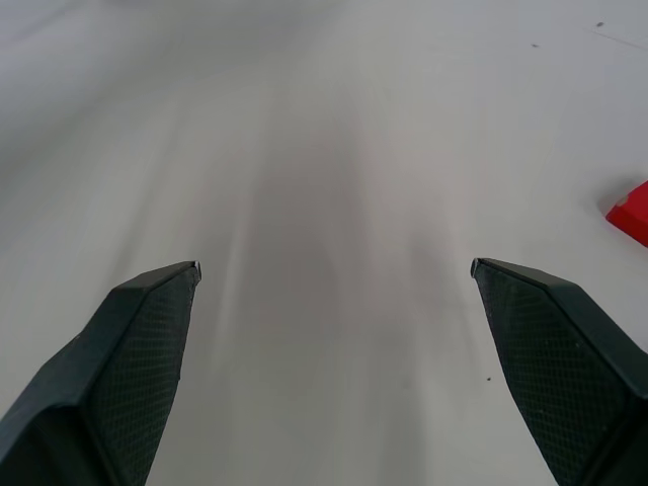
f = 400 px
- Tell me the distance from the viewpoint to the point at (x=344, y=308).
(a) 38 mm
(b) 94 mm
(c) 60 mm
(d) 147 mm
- (d) 147 mm
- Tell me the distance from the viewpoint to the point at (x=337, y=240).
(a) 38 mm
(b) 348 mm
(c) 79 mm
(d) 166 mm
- (d) 166 mm
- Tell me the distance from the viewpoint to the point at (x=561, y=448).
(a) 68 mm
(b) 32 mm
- (a) 68 mm
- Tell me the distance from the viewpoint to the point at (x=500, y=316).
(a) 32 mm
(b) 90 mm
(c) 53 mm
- (b) 90 mm
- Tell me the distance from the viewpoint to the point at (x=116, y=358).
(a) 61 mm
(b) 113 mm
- (a) 61 mm
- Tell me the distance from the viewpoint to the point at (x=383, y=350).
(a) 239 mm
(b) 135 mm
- (b) 135 mm
